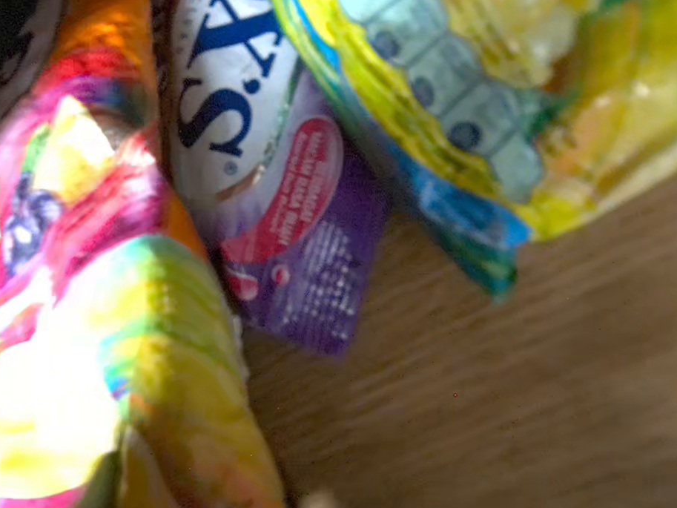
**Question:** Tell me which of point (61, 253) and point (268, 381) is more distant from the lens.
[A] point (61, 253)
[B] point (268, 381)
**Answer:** [B] point (268, 381)

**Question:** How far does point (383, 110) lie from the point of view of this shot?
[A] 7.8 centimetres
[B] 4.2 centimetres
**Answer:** [A] 7.8 centimetres

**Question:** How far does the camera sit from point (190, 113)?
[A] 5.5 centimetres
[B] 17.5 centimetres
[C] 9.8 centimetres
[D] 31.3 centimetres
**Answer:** [C] 9.8 centimetres

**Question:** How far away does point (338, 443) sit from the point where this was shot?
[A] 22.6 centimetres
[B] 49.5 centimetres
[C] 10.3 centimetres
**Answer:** [C] 10.3 centimetres

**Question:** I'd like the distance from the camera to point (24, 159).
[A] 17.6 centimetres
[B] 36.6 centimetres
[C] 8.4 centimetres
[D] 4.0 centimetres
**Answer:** [C] 8.4 centimetres

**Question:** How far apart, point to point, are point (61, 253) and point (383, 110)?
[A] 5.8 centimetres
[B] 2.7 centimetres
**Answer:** [A] 5.8 centimetres

